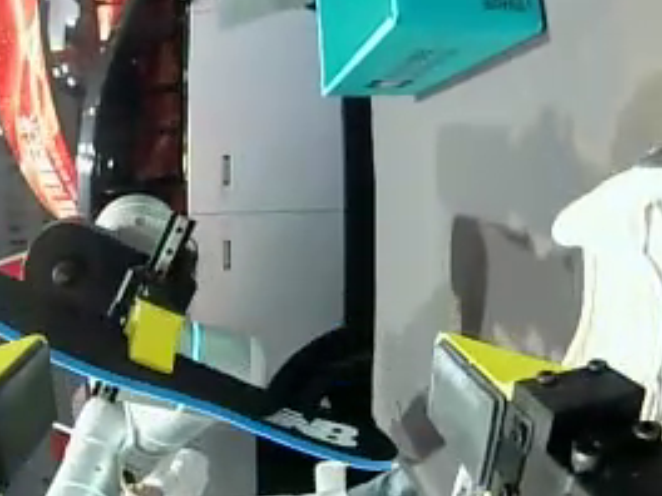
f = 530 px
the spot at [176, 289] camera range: 333 millimeters
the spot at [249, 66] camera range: 2563 millimeters
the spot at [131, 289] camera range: 316 millimeters
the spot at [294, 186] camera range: 2705 millimeters
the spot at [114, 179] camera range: 2592 millimeters
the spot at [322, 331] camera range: 2857 millimeters
